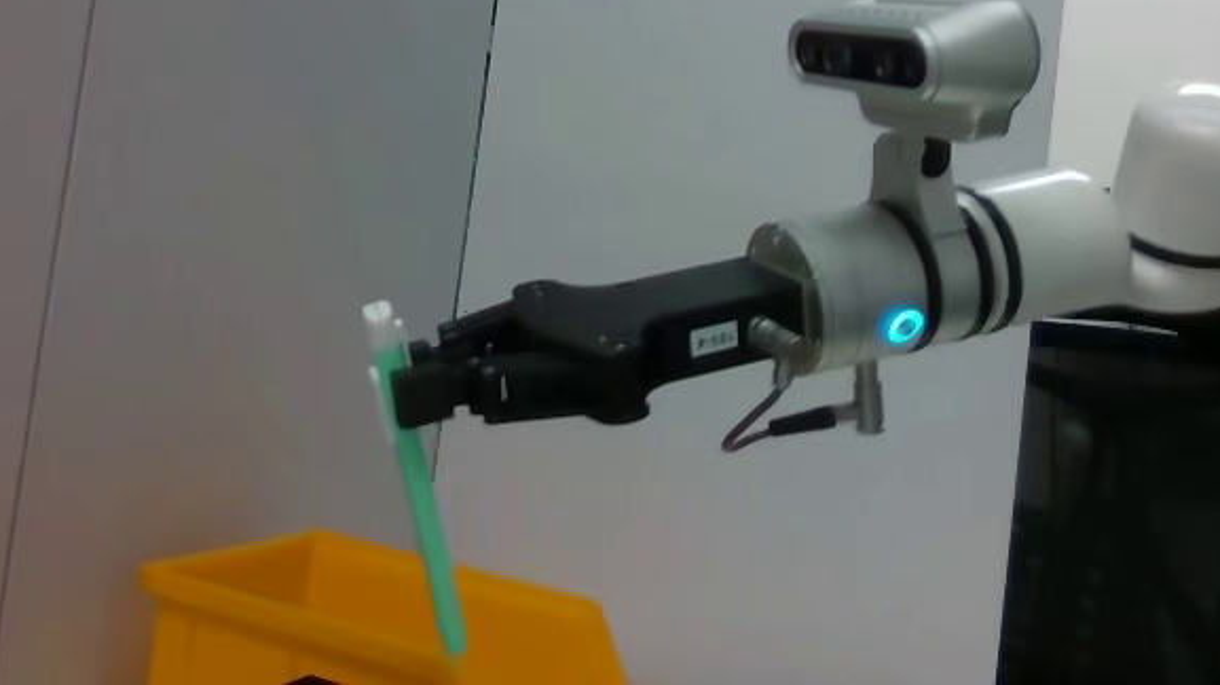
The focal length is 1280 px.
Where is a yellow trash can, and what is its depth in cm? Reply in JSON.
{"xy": [347, 599], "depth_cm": 71.6}
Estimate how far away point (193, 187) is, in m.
0.66
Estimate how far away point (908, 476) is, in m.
0.86
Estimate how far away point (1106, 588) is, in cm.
179.5
